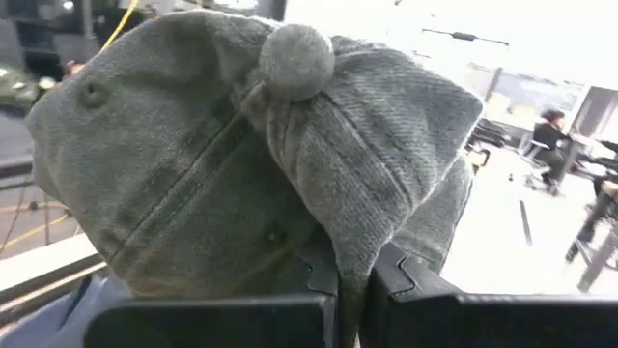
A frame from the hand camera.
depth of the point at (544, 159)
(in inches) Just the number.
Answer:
149.5
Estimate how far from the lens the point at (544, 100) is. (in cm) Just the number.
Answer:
333.5
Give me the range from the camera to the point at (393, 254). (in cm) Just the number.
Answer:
7.5
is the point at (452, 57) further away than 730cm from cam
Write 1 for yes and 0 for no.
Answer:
0
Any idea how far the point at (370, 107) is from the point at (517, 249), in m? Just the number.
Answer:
3.556
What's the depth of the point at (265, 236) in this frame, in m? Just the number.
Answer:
0.097
